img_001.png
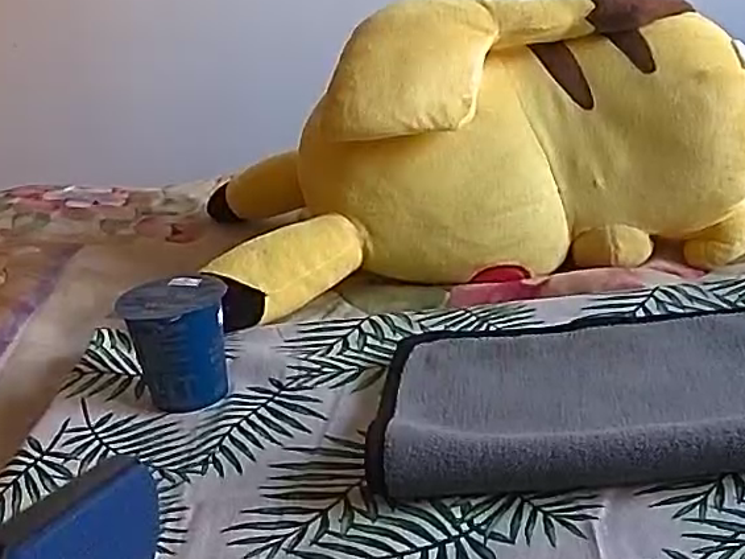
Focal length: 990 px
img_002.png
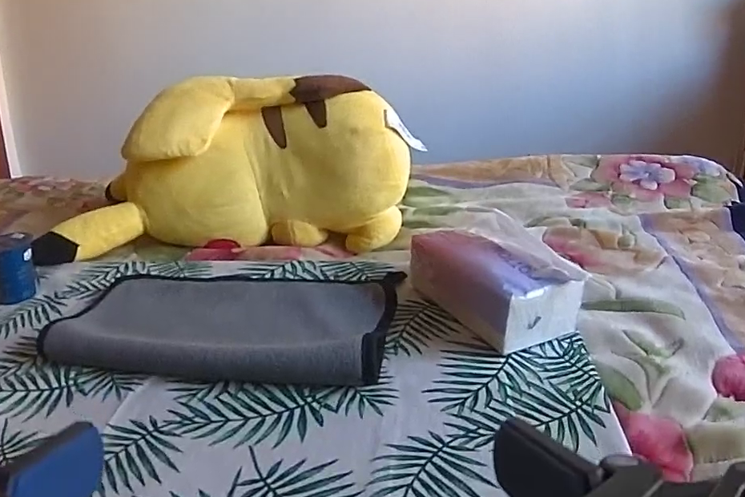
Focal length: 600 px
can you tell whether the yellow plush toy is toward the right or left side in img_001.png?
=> right
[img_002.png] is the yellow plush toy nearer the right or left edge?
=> left
